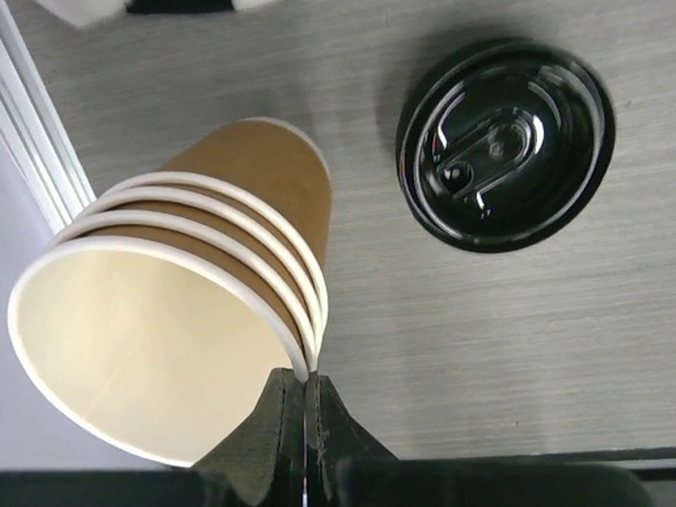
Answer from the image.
The black lid is approximately 9.3 cm in width.
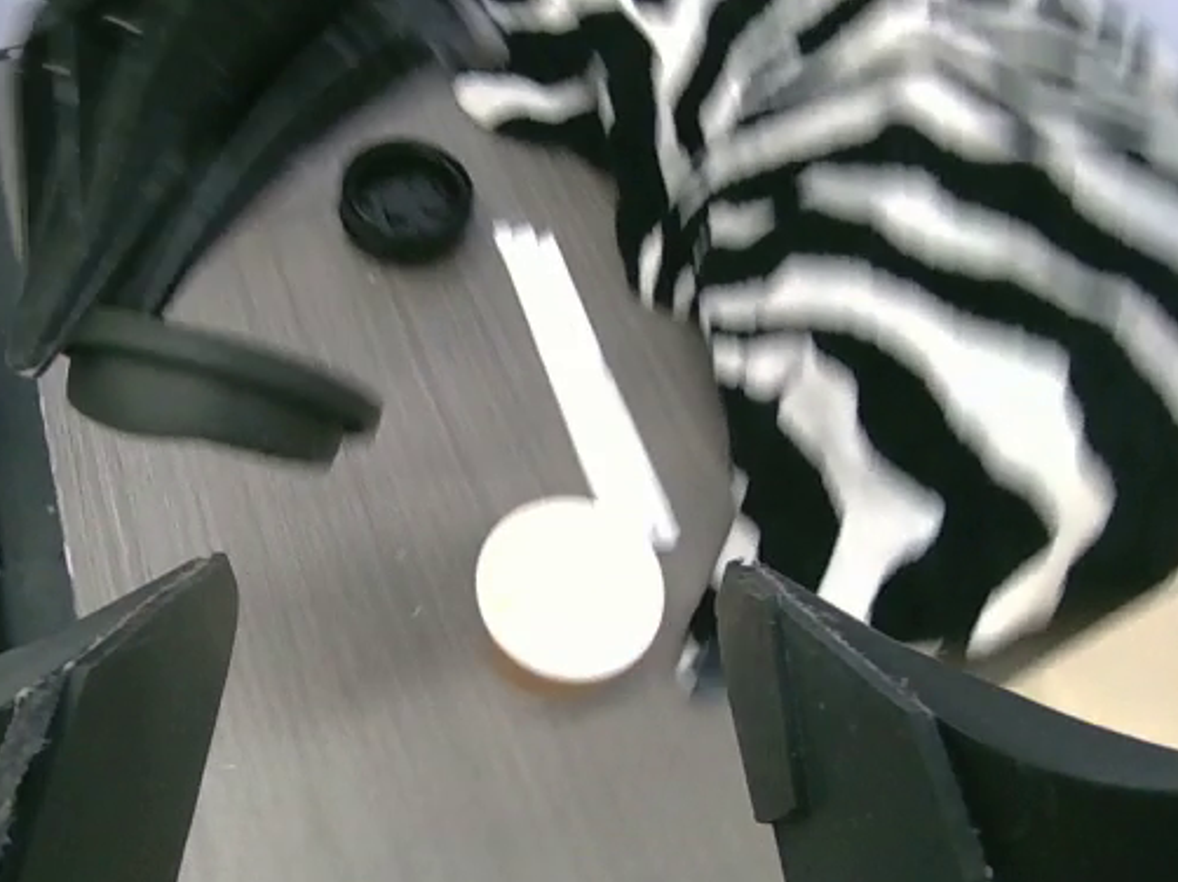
The round black plastic lid at (407, 193) is approximately 8.7 cm in width.
